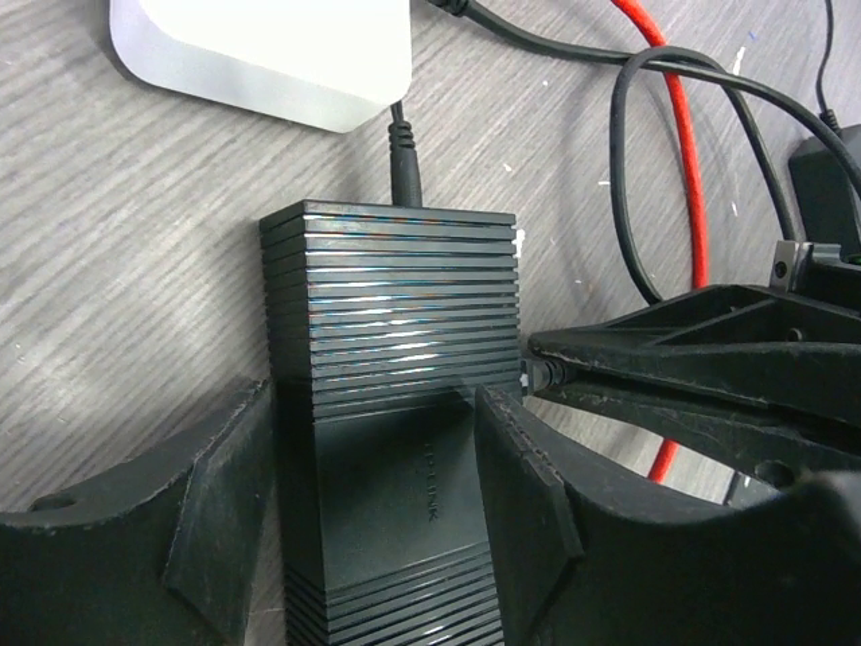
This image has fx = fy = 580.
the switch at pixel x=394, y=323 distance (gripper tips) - 21 mm.
